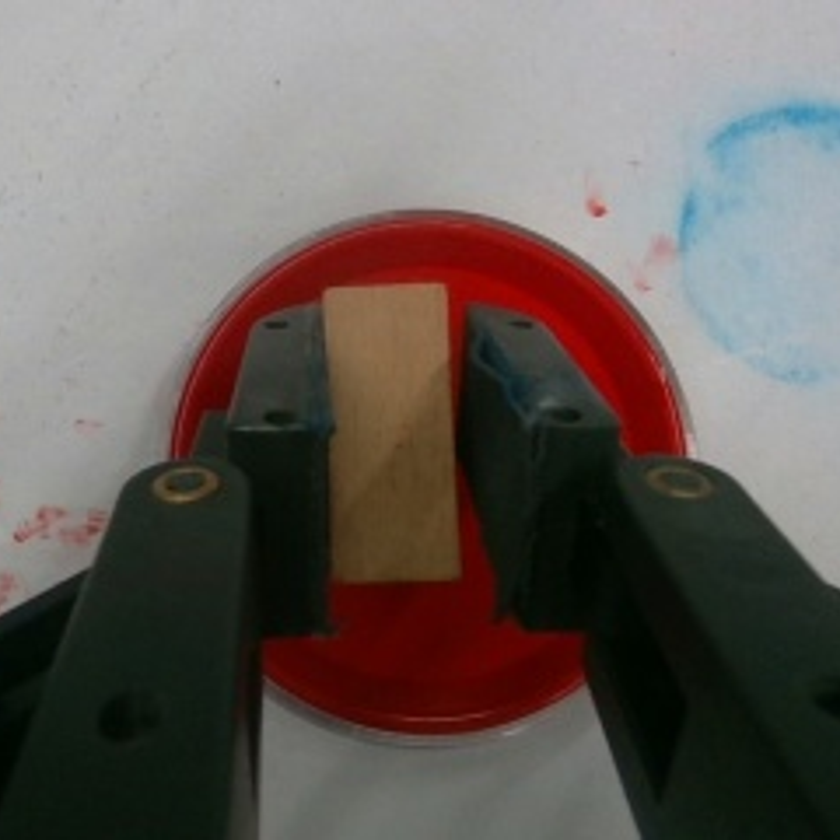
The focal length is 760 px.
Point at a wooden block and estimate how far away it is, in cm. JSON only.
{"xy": [393, 463], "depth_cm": 9.9}
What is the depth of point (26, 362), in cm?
13.2
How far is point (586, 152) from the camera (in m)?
0.132
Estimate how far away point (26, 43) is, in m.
0.140
